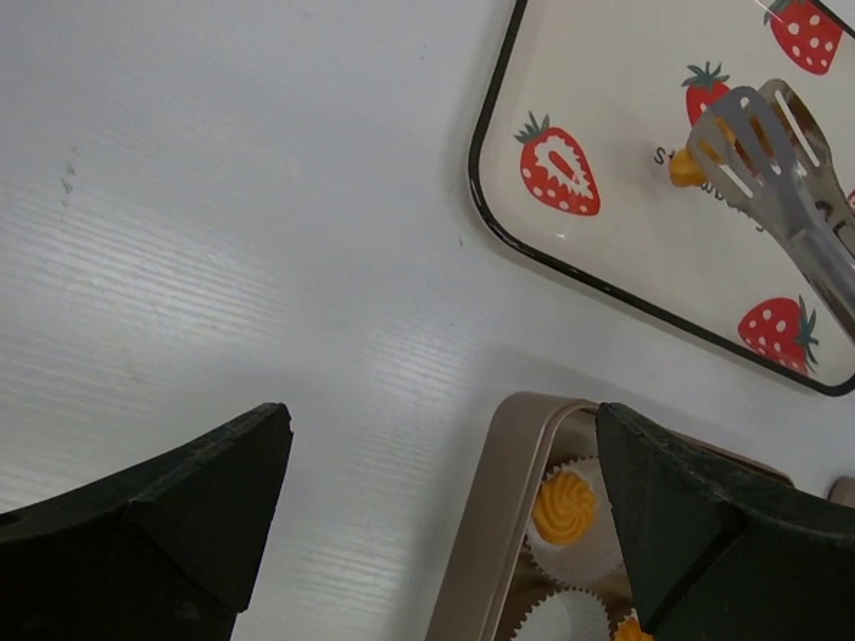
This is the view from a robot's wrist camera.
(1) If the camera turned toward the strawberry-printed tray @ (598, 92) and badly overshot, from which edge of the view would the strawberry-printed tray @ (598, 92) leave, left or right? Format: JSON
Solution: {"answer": "left"}
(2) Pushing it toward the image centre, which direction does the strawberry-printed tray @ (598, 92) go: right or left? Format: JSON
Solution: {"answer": "left"}
